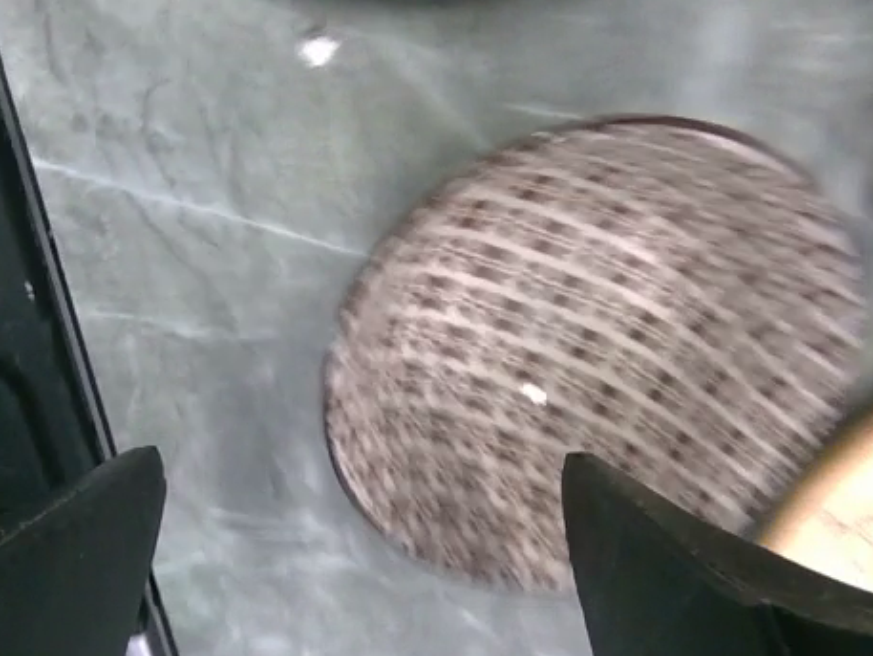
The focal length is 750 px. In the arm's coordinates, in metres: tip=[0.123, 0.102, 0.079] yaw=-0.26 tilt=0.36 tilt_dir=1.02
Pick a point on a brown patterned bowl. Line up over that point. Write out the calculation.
Brown patterned bowl: at (627, 291)
Spot straight below the gripper: (352, 418)
Gap right in the picture ≈ 0.075 m
Gap up in the picture ≈ 0.009 m
Picture right, in the arm's axes = (cos(yaw), sin(yaw)) = (cos(-0.26), sin(-0.26)) = (0.966, -0.257)
Picture up, in the arm's axes = (-sin(yaw), cos(yaw)) = (0.257, 0.966)
Move = gap right × picture right + gap up × picture up = 0.075 × (0.966, -0.257) + 0.009 × (0.257, 0.966) = (0.075, -0.011) m
Target = tip + move = (0.123, 0.102) + (0.075, -0.011) = (0.198, 0.091) m
Length of the move = √(0.075² + (-0.011)²) = 0.076 m
Lined up to begin with (within 0.02 m)? 0.076 ≥ 0.02, so no
